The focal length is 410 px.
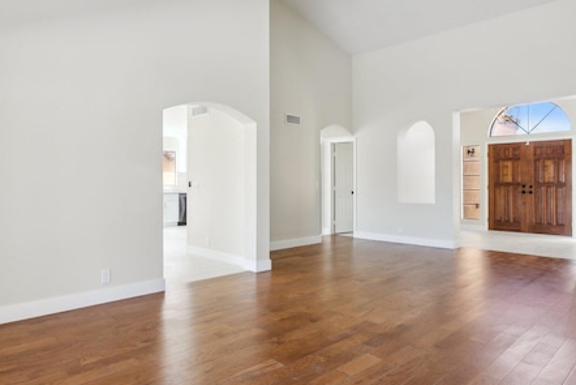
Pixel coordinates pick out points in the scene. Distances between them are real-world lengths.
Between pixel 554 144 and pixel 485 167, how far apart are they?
1.56 m

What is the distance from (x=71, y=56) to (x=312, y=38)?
198 inches

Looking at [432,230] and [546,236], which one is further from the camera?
[546,236]

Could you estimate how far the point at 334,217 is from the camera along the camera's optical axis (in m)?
9.47

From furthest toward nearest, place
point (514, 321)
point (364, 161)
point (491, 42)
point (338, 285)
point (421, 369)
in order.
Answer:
point (364, 161) → point (491, 42) → point (338, 285) → point (514, 321) → point (421, 369)

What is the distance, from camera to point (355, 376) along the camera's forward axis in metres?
2.68

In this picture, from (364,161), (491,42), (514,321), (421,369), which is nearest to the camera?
(421,369)

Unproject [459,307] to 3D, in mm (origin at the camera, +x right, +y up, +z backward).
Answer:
(1705, -1141, -4142)

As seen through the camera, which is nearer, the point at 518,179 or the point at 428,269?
the point at 428,269

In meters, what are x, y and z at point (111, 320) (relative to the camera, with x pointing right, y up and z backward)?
(-1.62, -1.17, -3.73)

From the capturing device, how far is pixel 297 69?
760cm

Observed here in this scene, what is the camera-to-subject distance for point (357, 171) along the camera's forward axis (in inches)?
350

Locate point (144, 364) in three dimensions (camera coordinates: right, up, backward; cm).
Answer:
(-100, -119, -285)

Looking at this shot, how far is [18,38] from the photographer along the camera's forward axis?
3.66 m

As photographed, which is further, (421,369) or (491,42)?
(491,42)

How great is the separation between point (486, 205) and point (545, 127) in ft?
7.38

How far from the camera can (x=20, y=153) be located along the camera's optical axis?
12.1 feet

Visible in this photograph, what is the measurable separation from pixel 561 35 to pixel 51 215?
7.24 metres

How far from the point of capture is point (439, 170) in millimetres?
7606

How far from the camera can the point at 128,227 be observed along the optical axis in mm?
4363

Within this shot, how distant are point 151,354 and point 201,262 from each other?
3197 mm

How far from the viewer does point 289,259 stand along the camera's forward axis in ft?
21.5

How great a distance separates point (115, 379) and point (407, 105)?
7.01 metres
